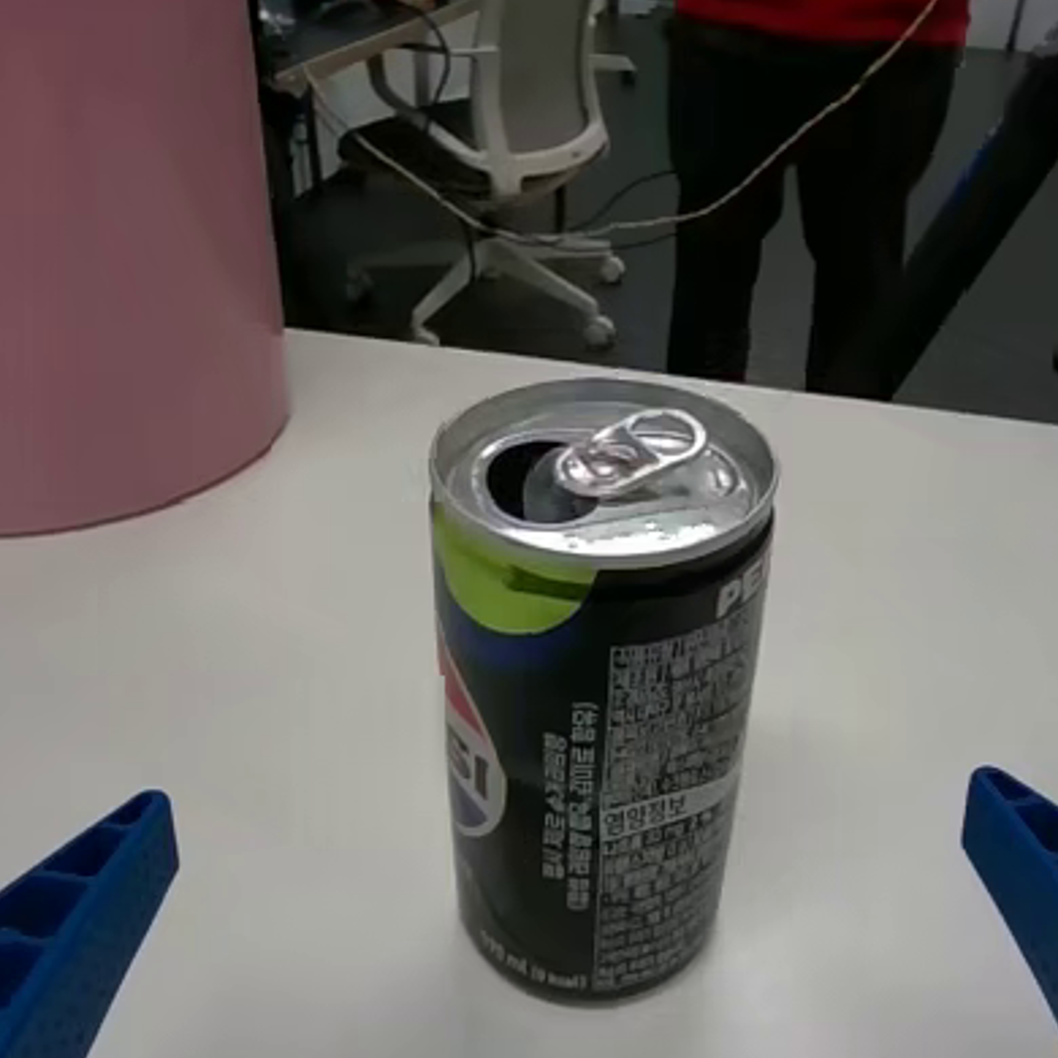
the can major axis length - 4.5 in
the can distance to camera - 6.0 in
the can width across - 1.9 in
